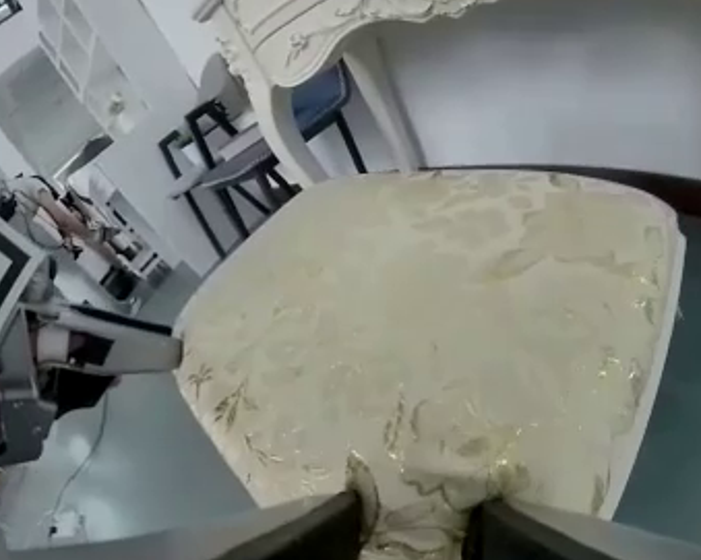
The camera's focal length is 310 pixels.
Q: Who's farther from the camera here, the surface at column 183, row 172 or the surface at column 195, row 133? Format: JSON
A: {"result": "surface at column 183, row 172"}
Q: Please compute the straight-line distance between the surface at column 462, row 106 and the surface at column 542, row 418. I need it in inches. Round it. Format: JSON
A: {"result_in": 36}
Q: Please verify whether the lens is less than 8.4 inches from the surface at column 542, row 418. Format: JSON
A: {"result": true}
Q: I want to know how far the surface at column 462, row 106 is from the camera. I need it in inches. Round it. Format: JSON
A: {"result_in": 32}
Q: Check whether the distance from the camera to the surface at column 410, row 465 exceeds 2 inches. Format: JSON
A: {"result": true}
Q: i need the depth for the surface at column 536, row 439
I need it in inches. Round it. Format: JSON
A: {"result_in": 4}
Q: So how far is the surface at column 536, row 439 from the surface at column 524, row 73 in inches? Round it. Format: JSON
A: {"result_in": 34}
Q: Guess how far the surface at column 524, row 73 is from the lens. I need it in inches. Round it. Format: JSON
A: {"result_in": 25}
